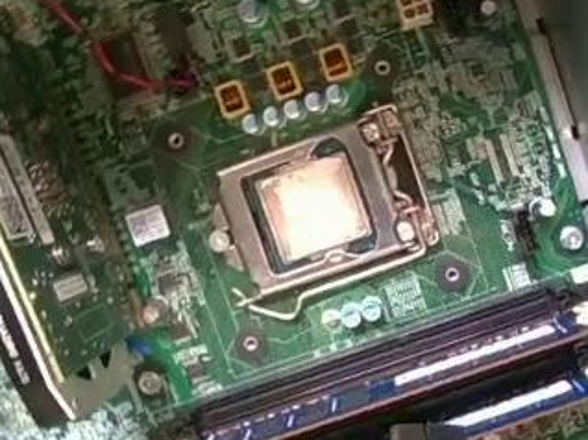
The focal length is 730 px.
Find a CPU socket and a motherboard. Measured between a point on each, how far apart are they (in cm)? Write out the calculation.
CPU socket: pixel (328, 211), depth ≈ 24.9 cm
Motherboard: pixel (202, 183), depth ≈ 25.3 cm
Difference across the image ≈ 4.5 cm
Depth difference = 25.3 - 24.9 = 0.4 cm
Straight-line distance = sqrt(difference across the image^2 + depth difference^2) = sqrt(4.5^2 + 0.4^2) = 4.5 cm
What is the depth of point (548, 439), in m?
0.264
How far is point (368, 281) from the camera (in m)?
0.257
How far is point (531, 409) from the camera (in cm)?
23.4
